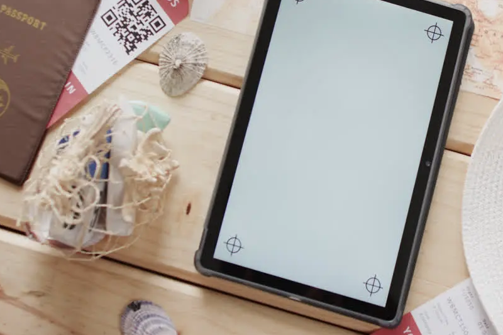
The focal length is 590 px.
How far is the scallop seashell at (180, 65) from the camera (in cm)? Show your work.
Opposite edges: (182, 32), (182, 96)
Actual size ≈ 6.7 cm
Apparent size = 96 - 32 = 64 px
Depth = focal length · actual size / apparent size = 590 · 6.7 / 64 = 61.8 cm
